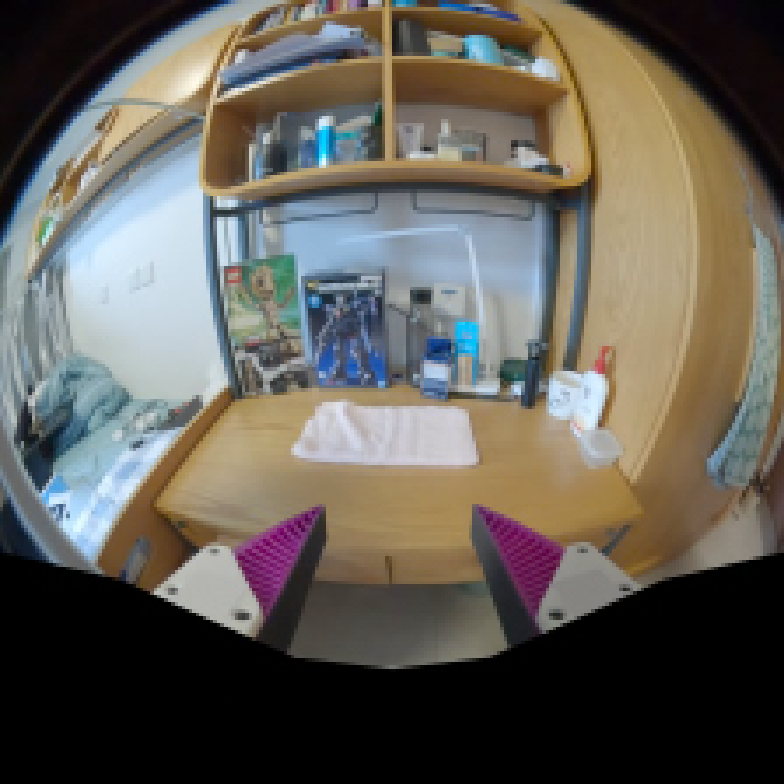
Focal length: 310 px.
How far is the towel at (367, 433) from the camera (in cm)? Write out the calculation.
Actual span ≈ 35.6 cm
Endpoints: (303, 430), (475, 440)
Span in pixels = √((475 − 303)² + (440 − 430)²) = 172 px
Distance from the camera = focal length × actual span / span in pixels = 310 × 35.6 / 172 = 64.2 cm
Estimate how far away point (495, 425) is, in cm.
64.6
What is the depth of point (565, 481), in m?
0.474
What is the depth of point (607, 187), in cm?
39.1
